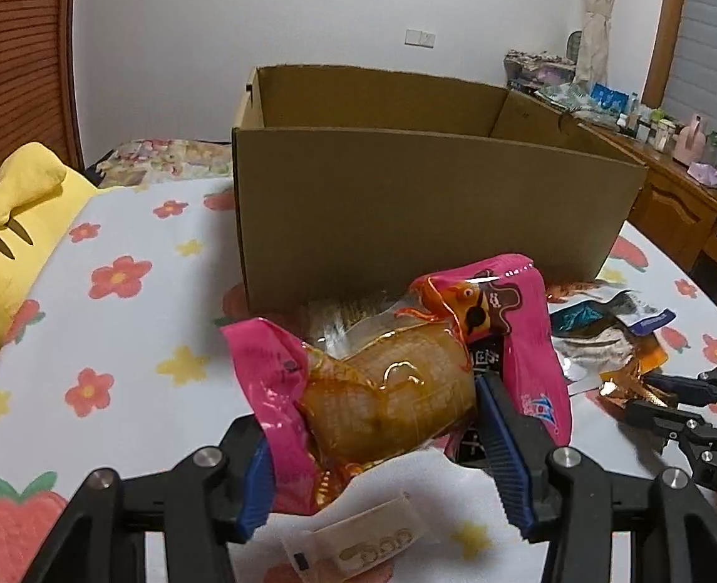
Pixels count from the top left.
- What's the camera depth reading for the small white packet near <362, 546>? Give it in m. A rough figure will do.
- 0.13 metres.
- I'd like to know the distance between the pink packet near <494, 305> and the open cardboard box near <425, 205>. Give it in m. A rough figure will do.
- 0.11 metres.
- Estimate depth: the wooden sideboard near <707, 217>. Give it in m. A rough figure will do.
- 0.88 metres.
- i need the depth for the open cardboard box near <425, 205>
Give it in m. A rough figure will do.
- 0.21 metres.
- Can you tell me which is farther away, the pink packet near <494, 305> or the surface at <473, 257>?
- The surface at <473, 257>.
